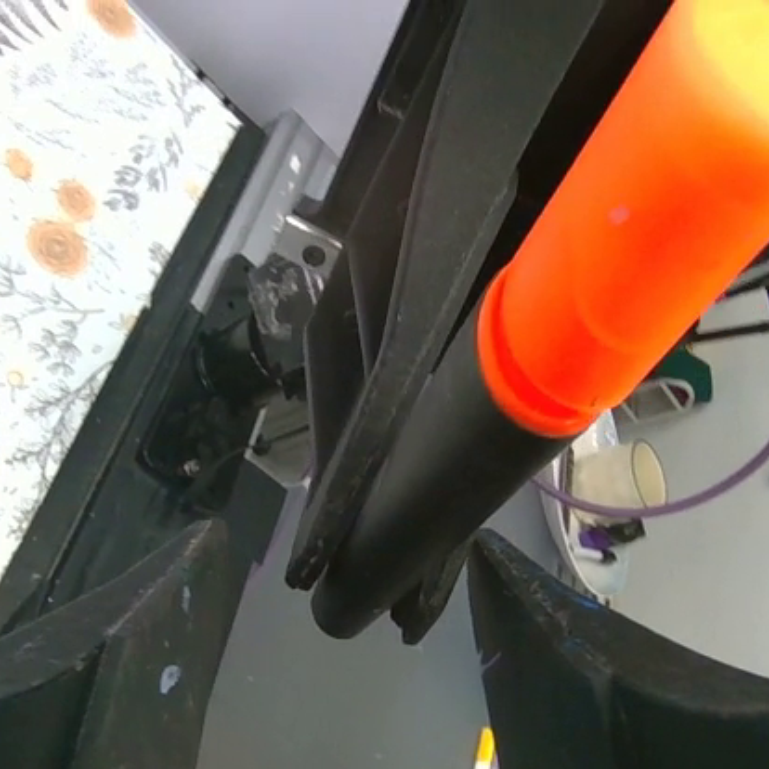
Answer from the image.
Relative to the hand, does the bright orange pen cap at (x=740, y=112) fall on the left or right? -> Right.
